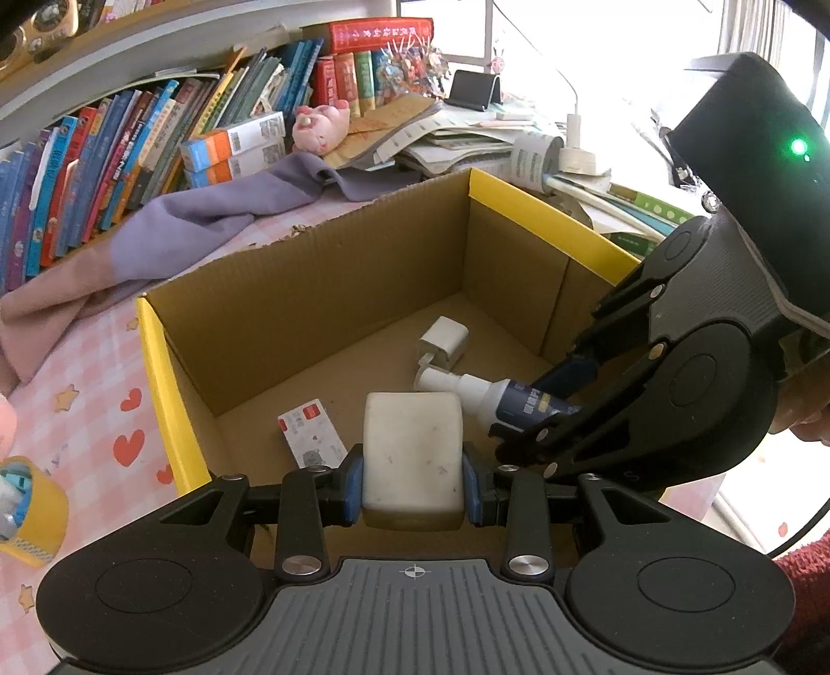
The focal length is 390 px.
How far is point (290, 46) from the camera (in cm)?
44.5
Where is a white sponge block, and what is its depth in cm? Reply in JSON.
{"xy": [412, 456], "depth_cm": 13.5}
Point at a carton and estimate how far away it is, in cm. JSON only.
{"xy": [312, 435], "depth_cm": 23.5}
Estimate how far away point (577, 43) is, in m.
0.96
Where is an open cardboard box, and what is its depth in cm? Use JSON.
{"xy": [312, 291], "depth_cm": 24.3}
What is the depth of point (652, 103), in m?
1.16
